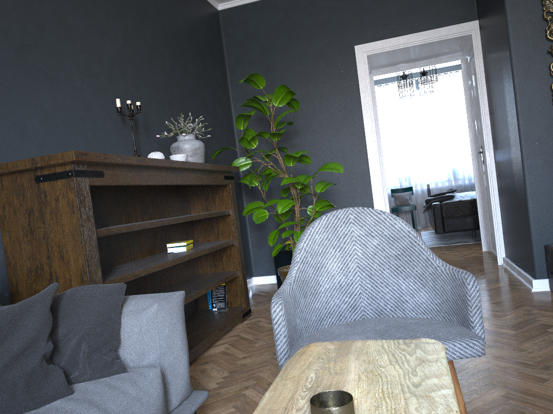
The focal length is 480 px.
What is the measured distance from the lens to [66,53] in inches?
104

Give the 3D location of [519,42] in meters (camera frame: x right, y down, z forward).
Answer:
(1.69, -1.20, 3.33)

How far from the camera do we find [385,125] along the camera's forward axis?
9.11m

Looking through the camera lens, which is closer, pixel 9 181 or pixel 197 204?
pixel 9 181

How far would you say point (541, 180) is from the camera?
11.0 ft

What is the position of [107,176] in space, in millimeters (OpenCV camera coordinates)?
(-761, -174, 2152)

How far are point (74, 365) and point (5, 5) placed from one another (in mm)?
1802

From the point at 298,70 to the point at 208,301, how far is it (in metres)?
2.55

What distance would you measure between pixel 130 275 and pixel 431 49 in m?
4.09

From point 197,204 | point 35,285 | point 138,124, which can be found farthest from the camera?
point 197,204

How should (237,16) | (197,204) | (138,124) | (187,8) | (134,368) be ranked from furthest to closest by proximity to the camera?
(237,16), (187,8), (197,204), (138,124), (134,368)

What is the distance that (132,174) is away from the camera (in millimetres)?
2351

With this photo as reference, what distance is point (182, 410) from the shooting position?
1.58 metres

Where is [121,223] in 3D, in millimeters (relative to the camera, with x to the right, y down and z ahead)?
(-929, 56, 2865)

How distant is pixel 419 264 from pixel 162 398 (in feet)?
3.09

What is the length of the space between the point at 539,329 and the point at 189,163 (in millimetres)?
2172

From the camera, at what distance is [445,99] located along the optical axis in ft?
28.7

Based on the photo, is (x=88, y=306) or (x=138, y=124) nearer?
(x=88, y=306)

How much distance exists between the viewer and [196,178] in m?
3.06

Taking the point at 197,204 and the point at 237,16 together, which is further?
the point at 237,16

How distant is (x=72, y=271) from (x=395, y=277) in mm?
1291

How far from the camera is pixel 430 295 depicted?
5.36ft

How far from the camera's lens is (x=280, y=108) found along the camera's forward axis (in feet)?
16.3
